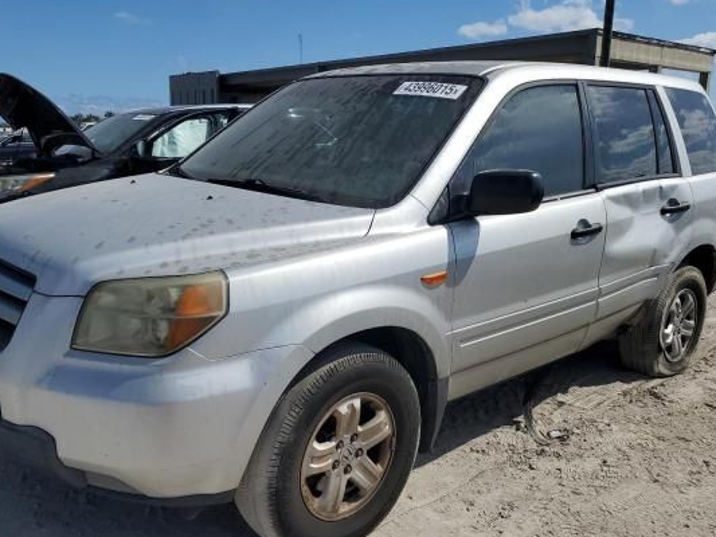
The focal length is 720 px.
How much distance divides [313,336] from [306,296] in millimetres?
137

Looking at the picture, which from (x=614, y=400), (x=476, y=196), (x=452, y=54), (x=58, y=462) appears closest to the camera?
(x=58, y=462)

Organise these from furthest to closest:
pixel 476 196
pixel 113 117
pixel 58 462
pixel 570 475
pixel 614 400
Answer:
1. pixel 113 117
2. pixel 614 400
3. pixel 570 475
4. pixel 476 196
5. pixel 58 462

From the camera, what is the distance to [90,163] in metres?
6.67

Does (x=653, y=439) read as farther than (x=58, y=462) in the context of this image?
Yes

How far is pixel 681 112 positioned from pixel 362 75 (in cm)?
218

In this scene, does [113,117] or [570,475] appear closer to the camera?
[570,475]

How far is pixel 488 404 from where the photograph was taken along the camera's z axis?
13.9ft

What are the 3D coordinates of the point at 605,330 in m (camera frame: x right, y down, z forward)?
(1.39, 0.35, 4.12)

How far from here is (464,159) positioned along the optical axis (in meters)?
3.04

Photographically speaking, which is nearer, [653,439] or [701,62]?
[653,439]

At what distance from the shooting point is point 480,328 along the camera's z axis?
312 cm

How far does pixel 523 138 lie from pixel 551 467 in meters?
1.58

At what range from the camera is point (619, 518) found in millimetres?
3077

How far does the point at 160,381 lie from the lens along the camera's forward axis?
7.05 feet

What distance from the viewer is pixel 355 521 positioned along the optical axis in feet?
9.05

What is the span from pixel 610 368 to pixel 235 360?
3391 mm

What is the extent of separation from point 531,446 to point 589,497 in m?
0.53

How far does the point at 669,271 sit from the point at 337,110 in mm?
2301

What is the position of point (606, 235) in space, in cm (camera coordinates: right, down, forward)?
(126, -17, 372)

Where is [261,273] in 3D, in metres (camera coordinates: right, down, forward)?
(-0.31, 0.02, 2.34)

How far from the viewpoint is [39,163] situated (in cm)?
688

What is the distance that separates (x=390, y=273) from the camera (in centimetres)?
267
